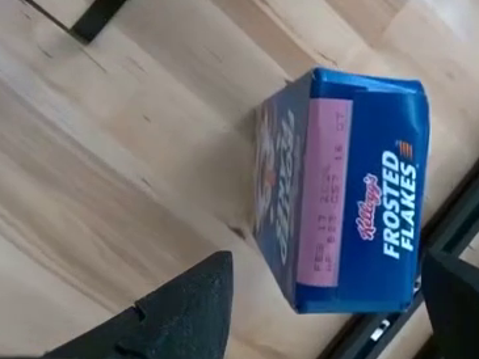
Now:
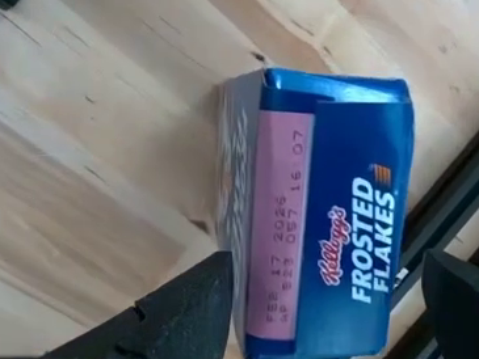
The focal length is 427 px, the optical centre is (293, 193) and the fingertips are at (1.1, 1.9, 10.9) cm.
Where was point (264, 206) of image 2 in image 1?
[312, 175]
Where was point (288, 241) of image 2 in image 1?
[332, 202]
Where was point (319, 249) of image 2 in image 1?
[357, 209]
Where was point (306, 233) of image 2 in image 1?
[346, 196]
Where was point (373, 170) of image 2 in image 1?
[398, 146]
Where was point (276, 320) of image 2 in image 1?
[322, 269]
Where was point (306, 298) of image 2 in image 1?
[346, 250]
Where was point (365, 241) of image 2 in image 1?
[393, 204]
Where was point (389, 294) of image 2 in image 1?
[413, 254]
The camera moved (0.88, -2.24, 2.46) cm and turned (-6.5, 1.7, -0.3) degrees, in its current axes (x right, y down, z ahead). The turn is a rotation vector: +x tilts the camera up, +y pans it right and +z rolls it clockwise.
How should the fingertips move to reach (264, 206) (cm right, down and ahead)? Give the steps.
In image 1: (312, 175)
Lens distortion: small
Without the rotation = (312, 175) rotated by (6.5, -1.7, 0.3) degrees = (300, 126)
Shift in y = 126 − 206 = -80 px
Pixels from centre = 126 − 193 = -67 px
Depth = (focal length × move down − pixels from centre × move ahead) ÷ shift = (427 × (-2.24) − (-67) × 2.46) ÷ (-80) = (-956.48 − (-164.82)) ÷ (-80) = -791.66 ÷ (-80) = 9.9 cm
Right of the camera = (x − centre x) × depth ÷ focal length = (264 − 293) × 9.9 ÷ 427 = -0.7 cm
Down from the camera = (y − centre y) × depth ÷ focal length = (206 − 193) × 9.9 ÷ 427 = 0.3 cm
From the fingertips = (right, down, depth) − fingertips = (-0.7, 0.3, 9.9) − (1.1, 1.9, 10.9) = (-1.8, -1.6, -1.0) cm
Between the fingers? no
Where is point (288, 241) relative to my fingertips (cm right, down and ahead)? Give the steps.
In image 1: (332, 202)
Lens distortion: small
Without the rotation = (332, 202) rotated by (6.5, -1.7, 0.3) degrees = (319, 154)
Shift in y = 154 − 241 = -87 px
Pixels from centre = 154 − 193 = -39 px
Depth = (focal length × move down − pixels from centre × move ahead) ÷ shift = (427 × (-2.24) − (-39) × 2.46) ÷ (-87) = (-956.48 − (-95.94)) ÷ (-87) = -860.54 ÷ (-87) = 9.9 cm
Right of the camera = (x − centre x) × depth ÷ focal length = (288 − 293) × 9.9 ÷ 427 = -0.1 cm
Down from the camera = (y − centre y) × depth ÷ focal length = (241 − 193) × 9.9 ÷ 427 = 1.1 cm
From the fingertips = (right, down, depth) − fingertips = (-0.1, 1.1, 9.9) − (1.1, 1.9, 10.9) = (-1.2, -0.8, -1.0) cm
Between the fingers? maybe
